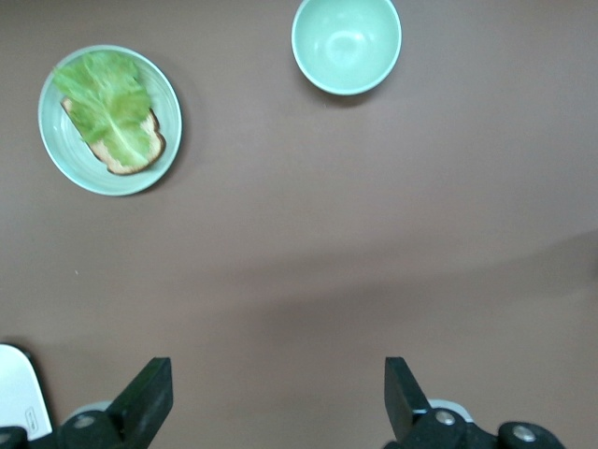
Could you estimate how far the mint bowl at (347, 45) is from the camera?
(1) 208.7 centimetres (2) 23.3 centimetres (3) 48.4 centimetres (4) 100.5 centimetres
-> (3)
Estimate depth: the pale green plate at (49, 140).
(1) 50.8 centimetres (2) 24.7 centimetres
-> (1)
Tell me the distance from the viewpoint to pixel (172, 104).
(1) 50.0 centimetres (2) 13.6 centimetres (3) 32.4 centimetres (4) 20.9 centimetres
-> (1)
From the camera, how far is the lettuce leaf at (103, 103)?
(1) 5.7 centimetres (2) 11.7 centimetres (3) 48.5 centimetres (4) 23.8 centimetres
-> (3)
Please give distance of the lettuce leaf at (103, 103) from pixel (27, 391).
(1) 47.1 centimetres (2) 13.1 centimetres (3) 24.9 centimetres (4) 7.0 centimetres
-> (1)
